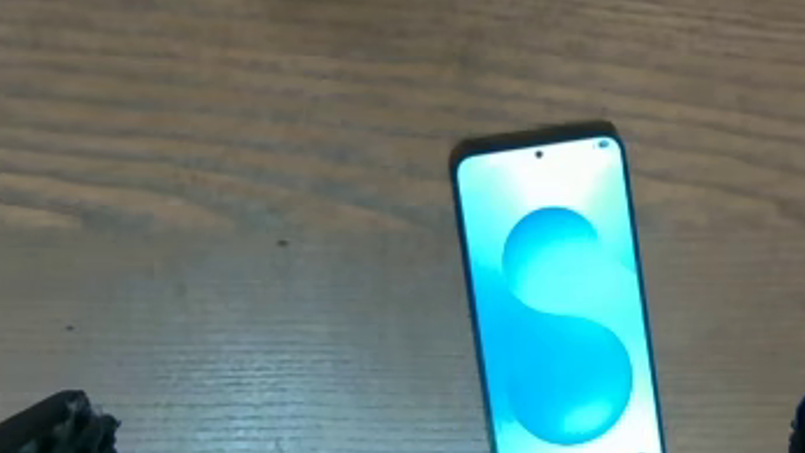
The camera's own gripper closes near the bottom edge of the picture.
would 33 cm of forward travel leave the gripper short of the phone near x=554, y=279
no
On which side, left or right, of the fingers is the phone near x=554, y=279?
right
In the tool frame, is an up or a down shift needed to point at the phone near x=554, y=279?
down
